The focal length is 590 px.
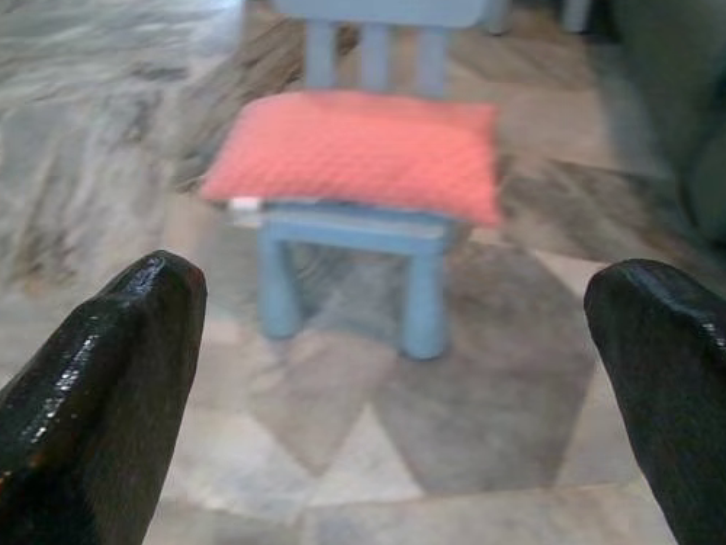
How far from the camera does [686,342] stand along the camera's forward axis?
7.7cm

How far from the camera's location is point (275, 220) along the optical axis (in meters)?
0.864

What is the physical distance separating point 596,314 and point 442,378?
0.937m

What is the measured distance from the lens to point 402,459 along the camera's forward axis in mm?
932

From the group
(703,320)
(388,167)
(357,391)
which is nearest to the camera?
(703,320)

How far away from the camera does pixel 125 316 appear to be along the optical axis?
0.076 meters

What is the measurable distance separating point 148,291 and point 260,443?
3.006 feet

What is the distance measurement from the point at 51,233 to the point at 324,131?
75.0 centimetres

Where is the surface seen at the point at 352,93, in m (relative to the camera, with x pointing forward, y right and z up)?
(0.960, -0.018, 0.294)

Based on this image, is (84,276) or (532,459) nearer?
(532,459)

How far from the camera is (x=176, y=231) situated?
4.172ft

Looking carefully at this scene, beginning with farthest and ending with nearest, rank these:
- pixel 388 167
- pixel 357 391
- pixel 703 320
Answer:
pixel 357 391
pixel 388 167
pixel 703 320

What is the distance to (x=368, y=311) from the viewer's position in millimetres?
1115

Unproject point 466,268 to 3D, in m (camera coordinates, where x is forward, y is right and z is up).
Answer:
(1.186, 0.206, 0.010)

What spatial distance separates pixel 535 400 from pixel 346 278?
41.2cm

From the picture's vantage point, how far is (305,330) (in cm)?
108.8

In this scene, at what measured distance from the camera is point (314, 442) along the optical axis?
95.1cm

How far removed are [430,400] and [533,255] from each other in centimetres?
40.1

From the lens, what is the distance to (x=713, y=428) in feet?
0.237

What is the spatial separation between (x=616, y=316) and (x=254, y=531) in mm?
877

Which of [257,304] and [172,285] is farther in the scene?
[257,304]

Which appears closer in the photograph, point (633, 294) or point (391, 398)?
point (633, 294)

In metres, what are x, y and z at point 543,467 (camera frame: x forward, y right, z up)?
(0.922, 0.274, -0.294)
